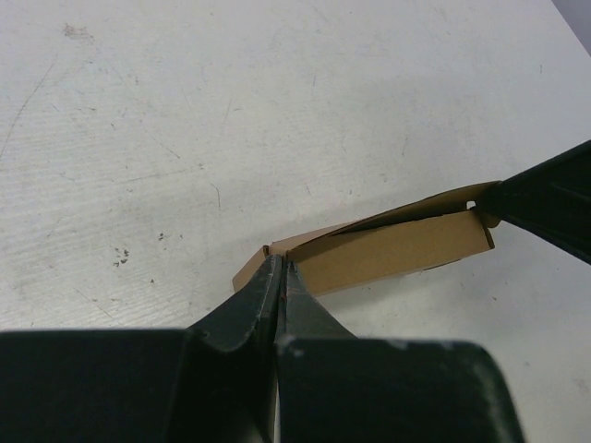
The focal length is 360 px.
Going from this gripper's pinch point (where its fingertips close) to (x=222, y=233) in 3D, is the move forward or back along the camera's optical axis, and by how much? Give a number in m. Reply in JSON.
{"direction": "forward", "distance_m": 0.092}

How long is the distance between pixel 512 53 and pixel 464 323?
0.350 m

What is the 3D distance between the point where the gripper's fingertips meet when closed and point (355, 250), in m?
0.042

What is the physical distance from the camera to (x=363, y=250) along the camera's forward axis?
0.174 metres

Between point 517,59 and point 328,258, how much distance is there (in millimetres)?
427

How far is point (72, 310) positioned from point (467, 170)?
33.2cm

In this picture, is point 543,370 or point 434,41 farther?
point 434,41

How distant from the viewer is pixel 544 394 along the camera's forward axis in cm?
27.7

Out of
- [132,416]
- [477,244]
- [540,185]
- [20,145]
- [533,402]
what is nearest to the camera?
[132,416]

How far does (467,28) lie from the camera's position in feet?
1.388

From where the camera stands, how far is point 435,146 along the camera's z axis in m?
0.335

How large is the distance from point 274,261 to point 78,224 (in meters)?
0.146

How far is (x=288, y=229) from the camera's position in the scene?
25.8 cm

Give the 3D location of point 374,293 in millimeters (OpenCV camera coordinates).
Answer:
(58, 49, 262)

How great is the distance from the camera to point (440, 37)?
1.308ft

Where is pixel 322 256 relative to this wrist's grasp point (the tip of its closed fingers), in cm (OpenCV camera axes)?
(1.8, -0.3, 1.7)

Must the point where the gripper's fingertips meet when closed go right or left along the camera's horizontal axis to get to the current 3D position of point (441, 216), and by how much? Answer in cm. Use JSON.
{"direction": "right", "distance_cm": 8.3}

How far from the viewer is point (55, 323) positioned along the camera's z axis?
0.639 ft

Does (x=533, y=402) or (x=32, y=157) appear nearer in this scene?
(x=32, y=157)

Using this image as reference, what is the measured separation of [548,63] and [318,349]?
57.1cm

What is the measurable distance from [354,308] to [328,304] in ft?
0.064

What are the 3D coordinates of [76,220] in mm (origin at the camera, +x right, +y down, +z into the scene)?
(-130, -3, 216)

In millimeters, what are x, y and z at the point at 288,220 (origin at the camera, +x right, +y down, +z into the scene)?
(-4, -4, 261)

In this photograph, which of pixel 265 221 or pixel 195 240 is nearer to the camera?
pixel 195 240

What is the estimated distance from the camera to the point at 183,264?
8.93 inches

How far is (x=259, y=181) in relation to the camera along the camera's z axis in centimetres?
26.4

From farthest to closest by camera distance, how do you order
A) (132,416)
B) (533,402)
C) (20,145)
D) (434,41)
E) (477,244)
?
(434,41), (533,402), (20,145), (477,244), (132,416)
